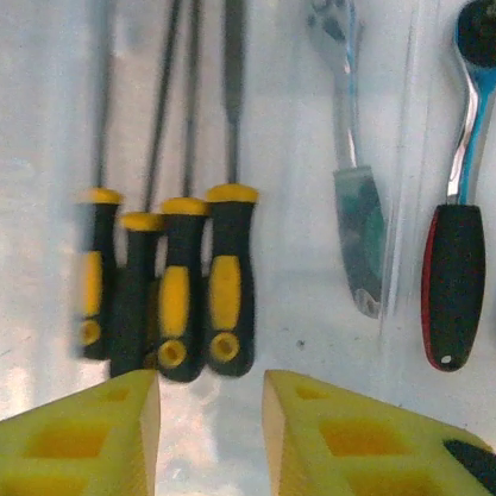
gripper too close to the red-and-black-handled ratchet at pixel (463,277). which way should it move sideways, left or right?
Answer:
Left.
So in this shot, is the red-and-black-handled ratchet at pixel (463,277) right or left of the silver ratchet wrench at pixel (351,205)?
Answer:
Right.
